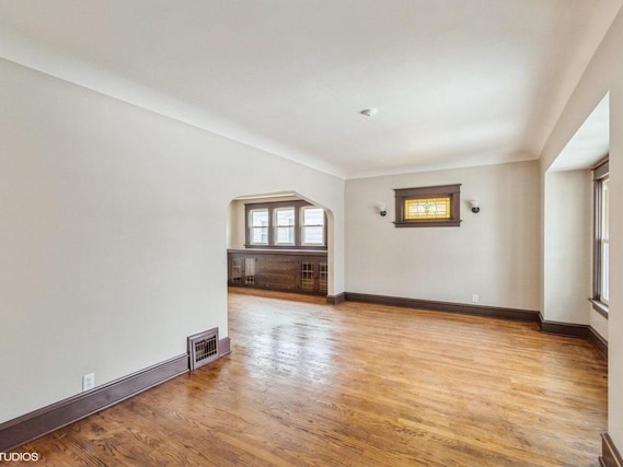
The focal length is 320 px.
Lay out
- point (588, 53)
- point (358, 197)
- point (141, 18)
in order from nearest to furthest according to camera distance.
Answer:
point (141, 18) → point (588, 53) → point (358, 197)

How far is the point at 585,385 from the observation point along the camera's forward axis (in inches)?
116

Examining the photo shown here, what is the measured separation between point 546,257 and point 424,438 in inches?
136

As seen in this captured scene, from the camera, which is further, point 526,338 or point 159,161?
point 526,338

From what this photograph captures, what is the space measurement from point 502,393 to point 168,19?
12.0 feet

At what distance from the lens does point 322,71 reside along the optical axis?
7.99 ft

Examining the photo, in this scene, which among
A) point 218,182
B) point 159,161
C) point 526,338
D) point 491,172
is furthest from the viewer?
point 491,172

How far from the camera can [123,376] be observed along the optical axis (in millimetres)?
2598

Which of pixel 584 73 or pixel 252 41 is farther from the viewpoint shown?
pixel 584 73

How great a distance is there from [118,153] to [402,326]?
4144mm

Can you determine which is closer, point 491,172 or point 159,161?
point 159,161

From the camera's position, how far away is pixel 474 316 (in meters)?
5.37

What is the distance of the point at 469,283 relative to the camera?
546cm

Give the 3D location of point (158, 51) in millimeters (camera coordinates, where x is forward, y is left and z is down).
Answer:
(2119, 1025, -1211)

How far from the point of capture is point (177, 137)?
3.07 m

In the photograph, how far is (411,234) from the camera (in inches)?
234

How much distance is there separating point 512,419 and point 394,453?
102cm

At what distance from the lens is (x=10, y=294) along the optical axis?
1976 millimetres

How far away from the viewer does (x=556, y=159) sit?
3696mm

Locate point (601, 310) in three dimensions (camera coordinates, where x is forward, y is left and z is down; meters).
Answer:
(3.79, -3.25, 0.86)

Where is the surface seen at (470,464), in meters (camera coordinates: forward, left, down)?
(1.93, -0.92, 1.34)

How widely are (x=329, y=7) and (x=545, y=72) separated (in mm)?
1822

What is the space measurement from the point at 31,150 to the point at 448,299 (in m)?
5.72
